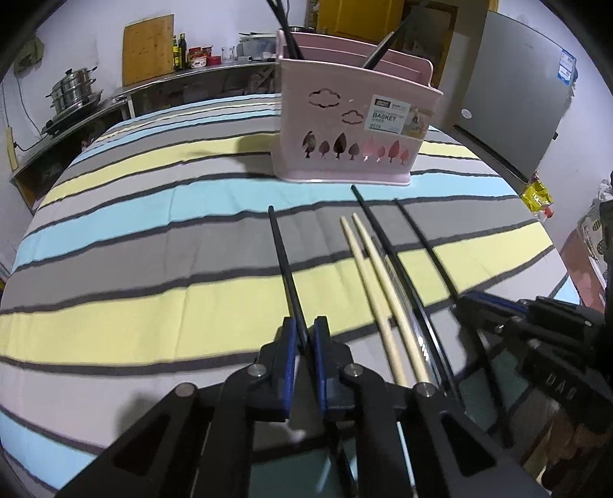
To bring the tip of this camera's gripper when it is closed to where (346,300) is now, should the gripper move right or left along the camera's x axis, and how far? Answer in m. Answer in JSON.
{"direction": "right", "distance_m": 0.026}

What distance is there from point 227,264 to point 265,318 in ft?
0.142

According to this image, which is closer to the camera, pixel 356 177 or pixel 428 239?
pixel 428 239

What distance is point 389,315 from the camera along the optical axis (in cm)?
13.5

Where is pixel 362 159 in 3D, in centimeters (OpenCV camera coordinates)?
(5.5, -9.6, 19.8)

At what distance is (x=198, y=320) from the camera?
4.70 inches

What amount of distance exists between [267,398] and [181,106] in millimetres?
577

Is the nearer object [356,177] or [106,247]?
[106,247]

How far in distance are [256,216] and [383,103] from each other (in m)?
0.139

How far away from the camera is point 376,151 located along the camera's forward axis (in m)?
0.192

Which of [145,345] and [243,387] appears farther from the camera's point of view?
[145,345]

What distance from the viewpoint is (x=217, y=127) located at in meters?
0.269

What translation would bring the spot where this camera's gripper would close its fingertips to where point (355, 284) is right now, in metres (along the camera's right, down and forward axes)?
(0.033, -0.022, 0.014)

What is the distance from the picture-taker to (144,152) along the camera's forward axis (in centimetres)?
22.4

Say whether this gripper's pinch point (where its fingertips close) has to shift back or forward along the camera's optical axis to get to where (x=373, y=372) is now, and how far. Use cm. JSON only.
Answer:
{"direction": "back", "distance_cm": 5.2}

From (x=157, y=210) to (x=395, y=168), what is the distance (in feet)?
0.736

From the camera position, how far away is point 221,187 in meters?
0.187

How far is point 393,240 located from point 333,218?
49mm

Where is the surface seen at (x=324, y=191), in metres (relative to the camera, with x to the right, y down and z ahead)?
(0.018, -0.061, 0.196)

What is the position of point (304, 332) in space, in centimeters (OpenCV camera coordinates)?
(0.0, 3.6, 12.1)

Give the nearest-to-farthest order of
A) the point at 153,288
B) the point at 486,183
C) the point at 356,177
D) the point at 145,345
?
the point at 145,345
the point at 153,288
the point at 356,177
the point at 486,183

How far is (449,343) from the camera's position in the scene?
12.4 cm

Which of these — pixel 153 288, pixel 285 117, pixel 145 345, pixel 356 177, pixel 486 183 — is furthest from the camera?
pixel 486 183

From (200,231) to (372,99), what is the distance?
6.59 inches

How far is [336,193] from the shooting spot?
0.646 ft

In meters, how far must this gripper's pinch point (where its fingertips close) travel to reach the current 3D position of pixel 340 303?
0.025

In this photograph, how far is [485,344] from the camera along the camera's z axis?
12.4 centimetres
